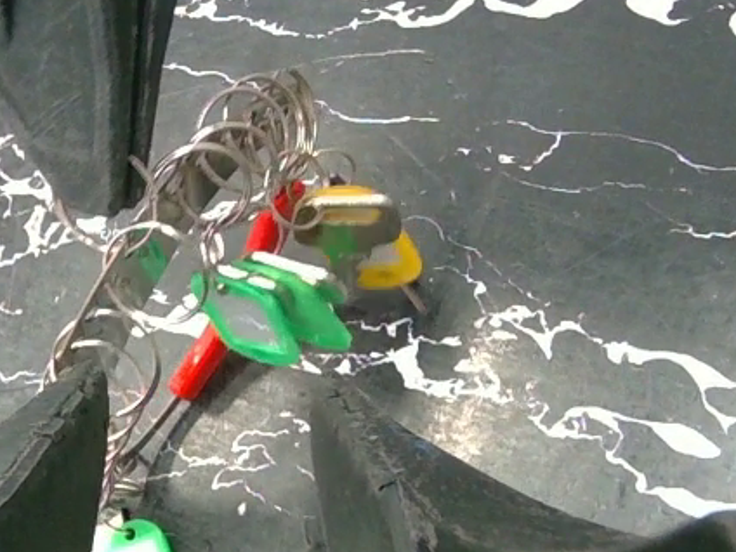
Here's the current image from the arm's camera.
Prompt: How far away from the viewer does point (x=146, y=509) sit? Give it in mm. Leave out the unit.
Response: 230

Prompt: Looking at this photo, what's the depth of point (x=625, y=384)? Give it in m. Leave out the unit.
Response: 0.215

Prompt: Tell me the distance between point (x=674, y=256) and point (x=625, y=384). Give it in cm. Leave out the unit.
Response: 3.9

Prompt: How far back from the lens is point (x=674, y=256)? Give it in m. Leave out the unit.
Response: 0.227

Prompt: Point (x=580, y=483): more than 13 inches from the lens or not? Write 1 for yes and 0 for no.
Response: 0

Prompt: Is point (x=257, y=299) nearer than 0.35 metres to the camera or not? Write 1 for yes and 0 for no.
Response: 1

